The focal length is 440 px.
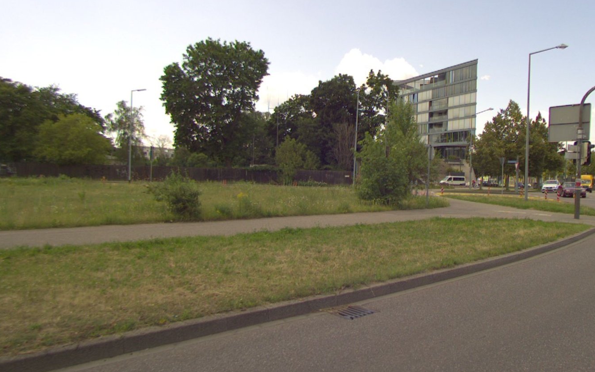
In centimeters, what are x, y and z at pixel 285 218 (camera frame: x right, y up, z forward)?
(-36, -97, 1386)

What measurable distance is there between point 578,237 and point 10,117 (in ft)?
225

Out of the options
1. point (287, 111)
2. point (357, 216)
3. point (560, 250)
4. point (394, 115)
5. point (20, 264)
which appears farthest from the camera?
point (287, 111)

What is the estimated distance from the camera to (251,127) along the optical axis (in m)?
68.5

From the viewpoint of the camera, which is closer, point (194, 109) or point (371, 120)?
point (371, 120)

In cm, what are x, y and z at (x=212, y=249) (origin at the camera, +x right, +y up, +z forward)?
(-157, -115, 846)

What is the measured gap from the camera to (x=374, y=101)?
190 feet

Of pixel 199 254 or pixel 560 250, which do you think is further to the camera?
pixel 560 250

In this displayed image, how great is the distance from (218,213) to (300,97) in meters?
64.2

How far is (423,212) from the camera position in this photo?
16.9 metres

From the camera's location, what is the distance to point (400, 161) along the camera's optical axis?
64.0 ft

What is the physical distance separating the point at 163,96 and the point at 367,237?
6064 centimetres

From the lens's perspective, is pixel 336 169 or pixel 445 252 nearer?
pixel 445 252

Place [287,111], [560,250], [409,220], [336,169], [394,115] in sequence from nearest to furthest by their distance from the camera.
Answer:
[560,250]
[409,220]
[394,115]
[336,169]
[287,111]

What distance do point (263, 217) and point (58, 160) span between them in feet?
184

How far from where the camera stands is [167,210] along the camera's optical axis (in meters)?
12.7

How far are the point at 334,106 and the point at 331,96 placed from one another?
1.32m

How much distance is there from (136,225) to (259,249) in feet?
14.7

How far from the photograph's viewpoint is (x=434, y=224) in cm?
1311

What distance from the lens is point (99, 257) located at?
7551mm

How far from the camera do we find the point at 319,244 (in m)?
9.15

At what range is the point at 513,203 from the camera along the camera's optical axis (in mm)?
24648

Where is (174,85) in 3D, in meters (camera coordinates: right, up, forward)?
(-16.52, 13.05, 61.13)
